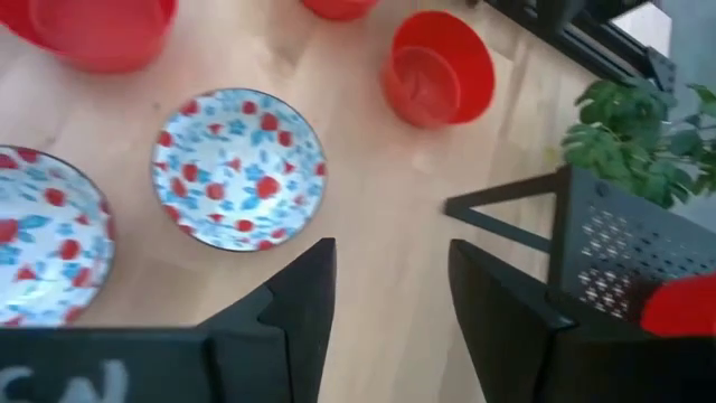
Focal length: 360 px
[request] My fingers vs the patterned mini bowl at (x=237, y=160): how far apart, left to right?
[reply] 4.3 inches left
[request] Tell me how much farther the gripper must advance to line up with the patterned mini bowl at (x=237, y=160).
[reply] 7.9 inches
